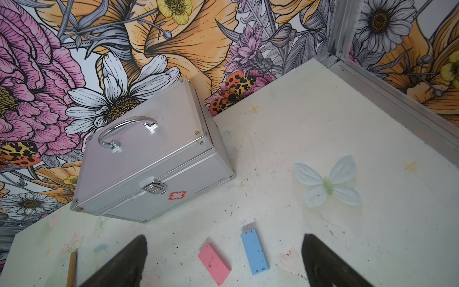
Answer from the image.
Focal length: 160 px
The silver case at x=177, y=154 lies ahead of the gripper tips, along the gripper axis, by 15.4 cm.
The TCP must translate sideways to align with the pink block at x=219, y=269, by 0.8 cm left.
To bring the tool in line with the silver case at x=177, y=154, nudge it left.
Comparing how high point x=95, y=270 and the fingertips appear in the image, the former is lower.
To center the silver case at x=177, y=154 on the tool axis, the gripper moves 6.8 cm left and 2.5 cm down.
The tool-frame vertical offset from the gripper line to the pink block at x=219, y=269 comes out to 20.8 cm down.
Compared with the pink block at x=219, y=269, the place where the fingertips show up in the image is higher.
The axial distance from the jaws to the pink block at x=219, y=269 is 10.2 cm.
